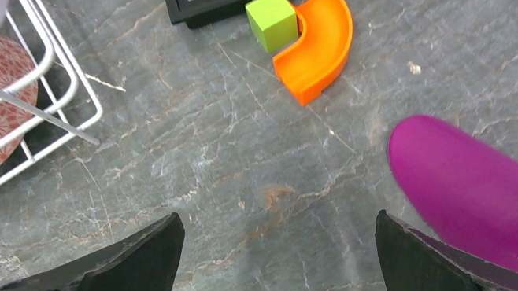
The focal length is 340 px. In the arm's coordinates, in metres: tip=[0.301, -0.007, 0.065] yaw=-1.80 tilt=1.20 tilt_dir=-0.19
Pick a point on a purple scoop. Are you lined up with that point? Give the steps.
Purple scoop: at (500, 212)
Spot straight below the gripper: (288, 239)
Gap right in the picture: about 0.104 m
Gap up in the picture: about 0.006 m
Picture right, in the arm's axes = (cos(yaw), sin(yaw)) = (cos(-1.80), sin(-1.80)) = (-0.227, -0.974)
Picture up, in the arm's axes = (-sin(yaw), cos(yaw)) = (0.974, -0.227)
Move = gap right * picture right + gap up * picture up = 0.104 * (-0.227, -0.974) + 0.006 * (0.974, -0.227) = (-0.018, -0.103) m
Target = tip + move = (0.301, -0.007) + (-0.018, -0.103) = (0.283, -0.110) m
Length of the move = sqrt((-0.018)^2 + (-0.103)^2) = 0.105 m
Lined up (within 0.02 m)? 0.105 >= 0.02, so no
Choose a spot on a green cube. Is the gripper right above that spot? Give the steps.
Green cube: at (270, 10)
Spot straight below the gripper: (288, 239)
Gap right in the picture: about -0.007 m
Gap up in the picture: about 0.142 m
Picture right, in the arm's axes = (cos(yaw), sin(yaw)) = (cos(-1.80), sin(-1.80)) = (-0.227, -0.974)
Picture up, in the arm's axes = (-sin(yaw), cos(yaw)) = (0.974, -0.227)
Move = gap right * picture right + gap up * picture up = -0.007 * (-0.227, -0.974) + 0.142 * (0.974, -0.227) = (0.140, -0.025) m
Target = tip + move = (0.301, -0.007) + (0.140, -0.025) = (0.441, -0.032) m
Length of the move = sqrt(0.140^2 + (-0.025)^2) = 0.142 m
Lined up (within 0.02 m)? 0.142 >= 0.02, so no
